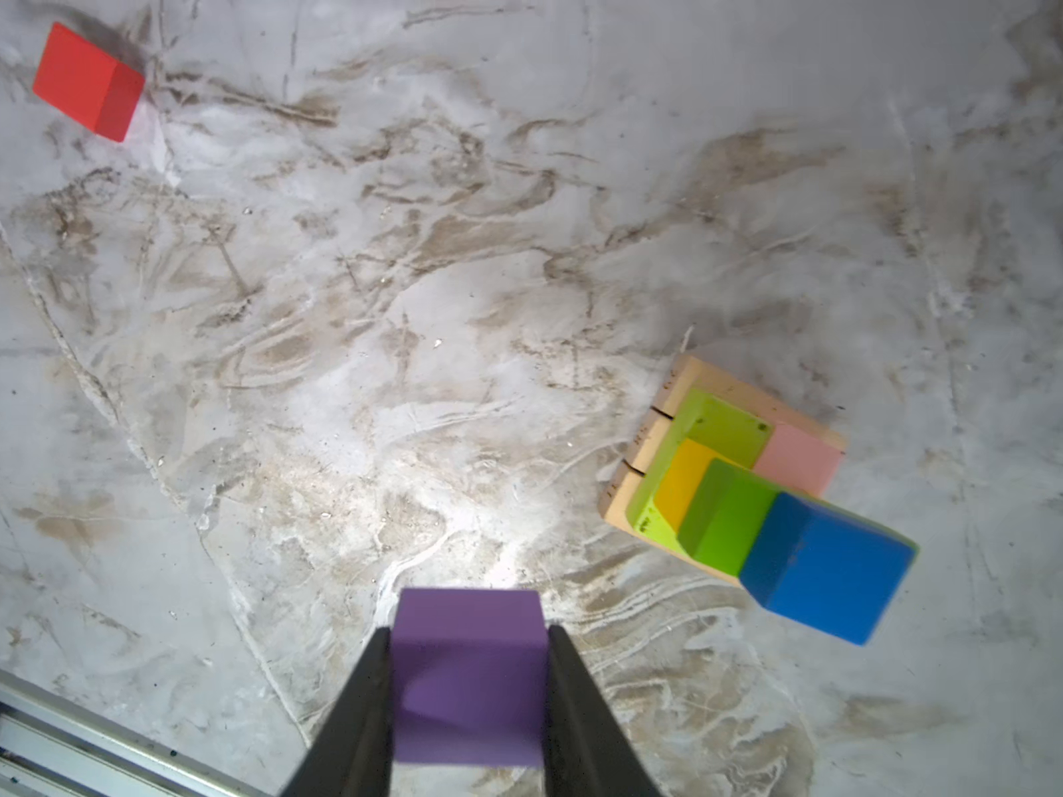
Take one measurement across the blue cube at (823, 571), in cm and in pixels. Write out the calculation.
True span ~ 3.0 cm
Edge pixels: (800, 622), (850, 514)
Apparent span = sqrt((850 - 800)**2 + (622 - 514)**2) = 119 px
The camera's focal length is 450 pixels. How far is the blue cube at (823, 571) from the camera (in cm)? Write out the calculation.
Distance from the camera = focal length * true span / apparent span = 450 * 3.0 / 119 = 11.3 cm
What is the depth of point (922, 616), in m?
0.211
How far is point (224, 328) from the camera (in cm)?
21.4
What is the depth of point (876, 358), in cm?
19.4
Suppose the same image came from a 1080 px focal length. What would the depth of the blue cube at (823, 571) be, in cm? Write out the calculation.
Distance from the camera = focal length * true span / apparent span = 1080 * 3.0 / 119 = 27.2 cm
